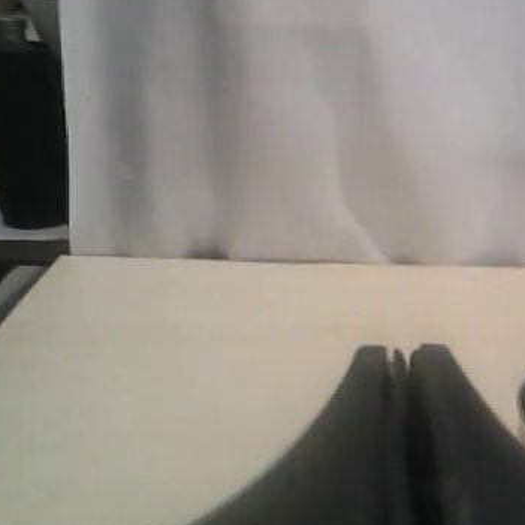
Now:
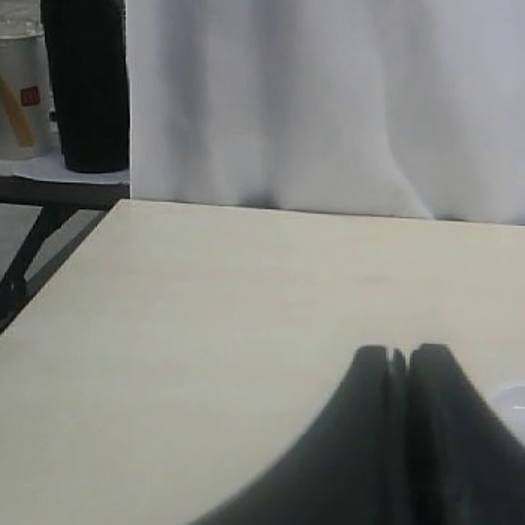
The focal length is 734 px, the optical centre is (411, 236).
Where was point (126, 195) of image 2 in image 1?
[66, 250]
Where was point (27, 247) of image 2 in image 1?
out of view
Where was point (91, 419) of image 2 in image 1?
[27, 500]
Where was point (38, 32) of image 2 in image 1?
out of view
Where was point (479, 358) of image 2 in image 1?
hidden
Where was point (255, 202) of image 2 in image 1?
[202, 253]
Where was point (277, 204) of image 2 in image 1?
[226, 254]
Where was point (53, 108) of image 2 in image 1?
out of view
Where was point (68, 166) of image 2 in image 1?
[5, 222]
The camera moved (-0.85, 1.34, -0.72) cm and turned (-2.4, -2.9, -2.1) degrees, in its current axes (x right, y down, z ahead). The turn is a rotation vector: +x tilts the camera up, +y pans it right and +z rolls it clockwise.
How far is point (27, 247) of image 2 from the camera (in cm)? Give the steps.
In image 1: out of view, so can't triangulate
Depth ≈ 85.2 cm
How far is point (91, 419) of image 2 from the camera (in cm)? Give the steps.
In image 1: (27, 500)
Lens distortion: too large to triangulate
Depth ≈ 42.8 cm
